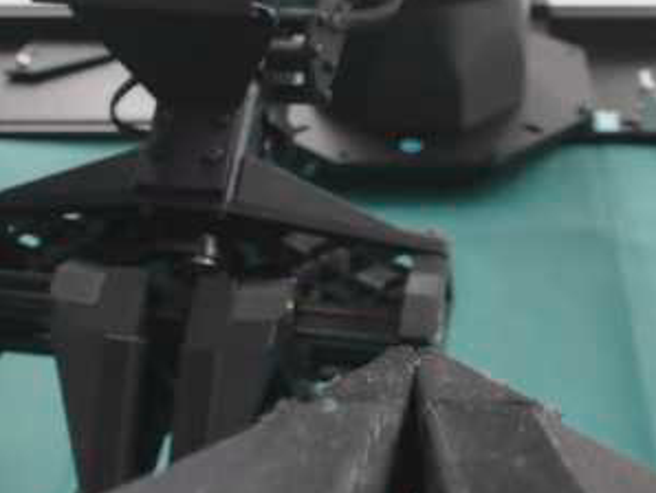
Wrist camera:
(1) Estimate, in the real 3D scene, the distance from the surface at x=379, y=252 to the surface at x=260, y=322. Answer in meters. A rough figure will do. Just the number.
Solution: 0.04
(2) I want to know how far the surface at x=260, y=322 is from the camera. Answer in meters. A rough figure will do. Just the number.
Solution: 0.32
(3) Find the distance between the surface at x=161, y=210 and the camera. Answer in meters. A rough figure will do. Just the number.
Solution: 0.34
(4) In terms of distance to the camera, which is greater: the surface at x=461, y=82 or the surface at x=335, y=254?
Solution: surface at x=461, y=82
